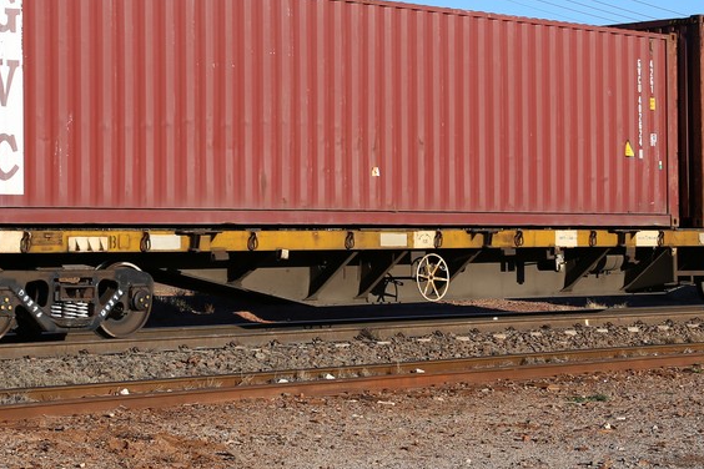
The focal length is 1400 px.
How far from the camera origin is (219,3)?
13.8 m

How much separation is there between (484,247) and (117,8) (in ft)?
16.8

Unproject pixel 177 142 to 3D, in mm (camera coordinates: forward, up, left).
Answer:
(13622, 890, 1684)

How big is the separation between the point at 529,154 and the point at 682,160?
2.93 meters

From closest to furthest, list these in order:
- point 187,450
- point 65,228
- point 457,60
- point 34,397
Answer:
point 187,450 → point 34,397 → point 65,228 → point 457,60

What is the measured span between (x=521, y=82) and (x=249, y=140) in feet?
12.1

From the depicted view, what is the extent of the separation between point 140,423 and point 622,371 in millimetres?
4840

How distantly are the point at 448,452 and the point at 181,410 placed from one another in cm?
236

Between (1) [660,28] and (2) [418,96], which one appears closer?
(2) [418,96]

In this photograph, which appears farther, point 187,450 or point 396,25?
point 396,25

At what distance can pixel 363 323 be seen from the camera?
17010 millimetres

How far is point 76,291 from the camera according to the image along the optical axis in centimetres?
1347

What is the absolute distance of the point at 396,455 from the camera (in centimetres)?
856

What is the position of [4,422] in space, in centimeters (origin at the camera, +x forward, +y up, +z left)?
(955, -126, 234)

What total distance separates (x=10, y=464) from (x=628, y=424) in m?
4.17

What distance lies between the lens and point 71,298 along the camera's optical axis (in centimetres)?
1341

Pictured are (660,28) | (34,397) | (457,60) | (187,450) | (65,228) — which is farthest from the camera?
(660,28)

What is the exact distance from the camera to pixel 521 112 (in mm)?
16081

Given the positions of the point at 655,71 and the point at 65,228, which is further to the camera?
the point at 655,71

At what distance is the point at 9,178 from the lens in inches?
499

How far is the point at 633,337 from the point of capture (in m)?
15.9

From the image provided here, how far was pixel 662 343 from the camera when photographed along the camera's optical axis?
1513 centimetres

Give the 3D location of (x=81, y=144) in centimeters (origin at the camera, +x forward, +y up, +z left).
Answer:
(1305, 84, 250)
